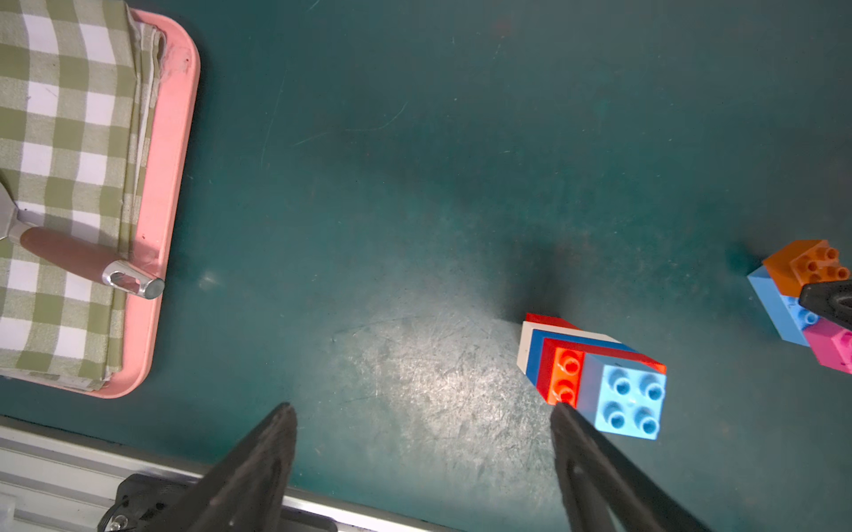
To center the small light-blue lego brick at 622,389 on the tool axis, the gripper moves 100 mm right and 34 mm down.
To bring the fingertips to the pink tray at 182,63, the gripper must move 203 mm left, 113 mm up and 232 mm forward.
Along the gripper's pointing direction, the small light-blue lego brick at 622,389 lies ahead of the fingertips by 43 mm.
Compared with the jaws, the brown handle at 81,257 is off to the left.
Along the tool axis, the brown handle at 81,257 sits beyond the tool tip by 151 mm.
